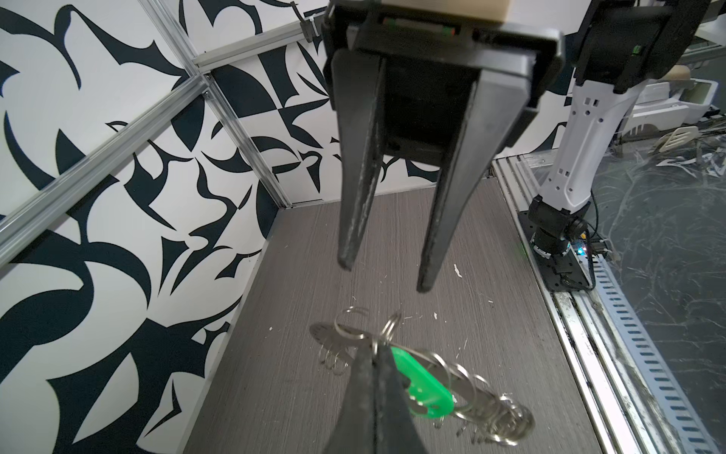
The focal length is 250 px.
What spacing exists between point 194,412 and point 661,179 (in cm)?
115.9

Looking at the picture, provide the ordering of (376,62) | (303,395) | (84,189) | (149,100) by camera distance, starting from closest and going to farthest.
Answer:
(376,62) → (84,189) → (303,395) → (149,100)

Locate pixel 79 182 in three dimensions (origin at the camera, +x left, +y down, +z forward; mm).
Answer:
(458, -50, 395)

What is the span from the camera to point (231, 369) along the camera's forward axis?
1.848ft

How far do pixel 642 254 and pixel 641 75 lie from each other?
37.2cm

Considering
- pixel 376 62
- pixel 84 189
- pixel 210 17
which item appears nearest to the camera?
pixel 376 62

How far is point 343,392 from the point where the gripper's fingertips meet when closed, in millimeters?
466

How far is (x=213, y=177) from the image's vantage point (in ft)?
2.215

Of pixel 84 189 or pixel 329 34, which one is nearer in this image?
pixel 329 34

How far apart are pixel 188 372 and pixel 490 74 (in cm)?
73.0

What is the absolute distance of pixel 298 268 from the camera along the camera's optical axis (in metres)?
0.704

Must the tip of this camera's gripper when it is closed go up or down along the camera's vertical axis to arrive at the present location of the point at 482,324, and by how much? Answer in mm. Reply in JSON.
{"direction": "down", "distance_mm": 145}

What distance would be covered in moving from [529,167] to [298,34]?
68.4 cm

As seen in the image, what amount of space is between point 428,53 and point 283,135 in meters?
0.748

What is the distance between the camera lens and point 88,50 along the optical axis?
443mm

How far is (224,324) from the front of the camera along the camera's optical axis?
0.651m

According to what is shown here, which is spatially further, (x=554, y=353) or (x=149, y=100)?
(x=149, y=100)

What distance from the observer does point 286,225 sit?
2.742 feet

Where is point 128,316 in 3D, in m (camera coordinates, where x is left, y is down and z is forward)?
(0.444, 0.170, 0.461)

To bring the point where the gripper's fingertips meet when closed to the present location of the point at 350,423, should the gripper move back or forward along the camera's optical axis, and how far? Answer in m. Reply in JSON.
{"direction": "back", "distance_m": 0.034}

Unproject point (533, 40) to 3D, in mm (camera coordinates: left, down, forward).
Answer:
(-66, -67, 103)

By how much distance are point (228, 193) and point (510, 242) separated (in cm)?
74.9

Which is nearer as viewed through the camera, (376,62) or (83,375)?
(376,62)

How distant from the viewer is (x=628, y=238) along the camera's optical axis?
0.524 m

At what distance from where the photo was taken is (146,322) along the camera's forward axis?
0.487 meters

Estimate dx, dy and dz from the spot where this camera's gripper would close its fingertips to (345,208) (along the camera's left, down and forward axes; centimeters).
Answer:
(0.9, -5.4, 0.4)

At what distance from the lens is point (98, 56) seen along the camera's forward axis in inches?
17.94
